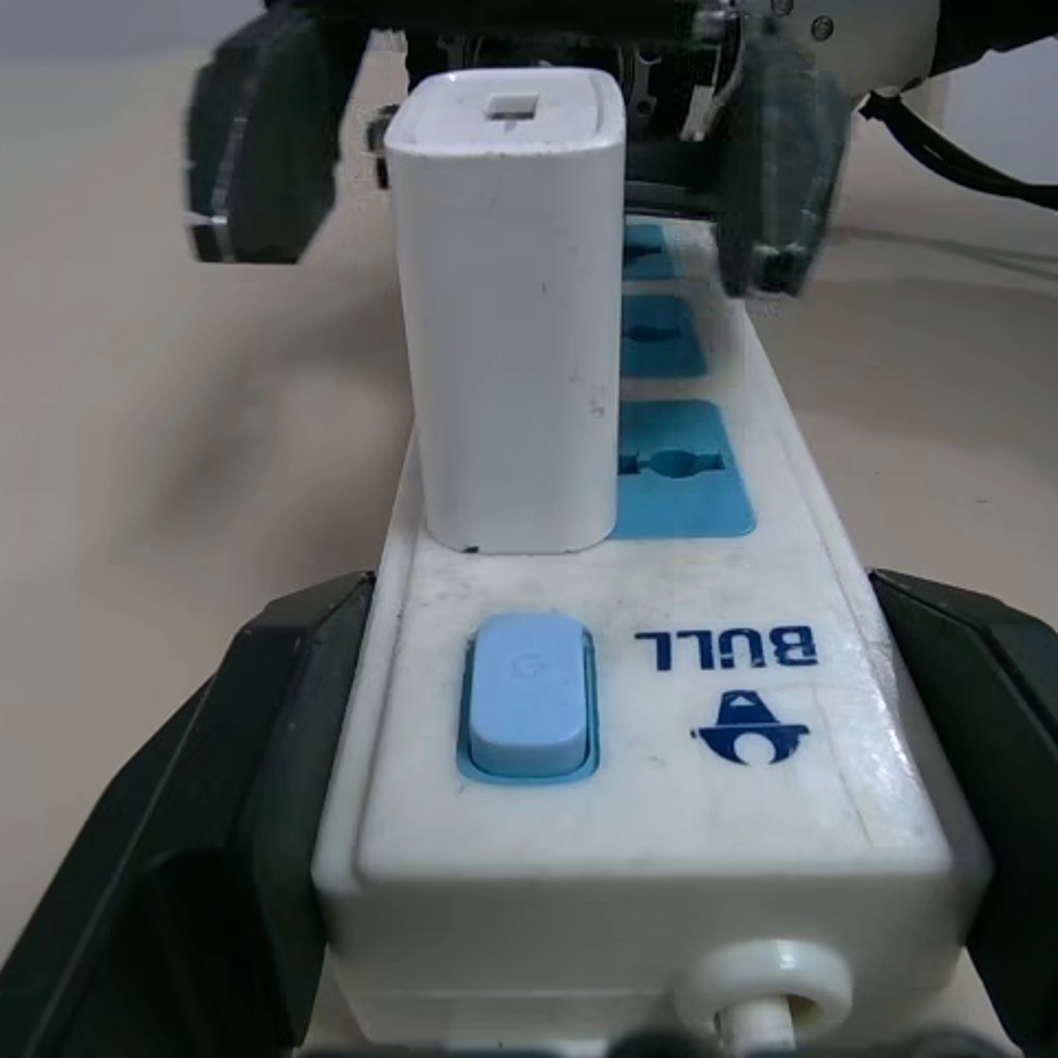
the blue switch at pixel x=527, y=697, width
1.1 cm or so.
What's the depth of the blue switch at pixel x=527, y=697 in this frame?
It's roughly 7.7 cm from the lens.
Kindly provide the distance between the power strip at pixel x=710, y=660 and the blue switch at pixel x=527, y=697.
My estimate is 1.9 cm.
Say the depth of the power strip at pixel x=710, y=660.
Roughly 8.4 cm from the viewpoint.
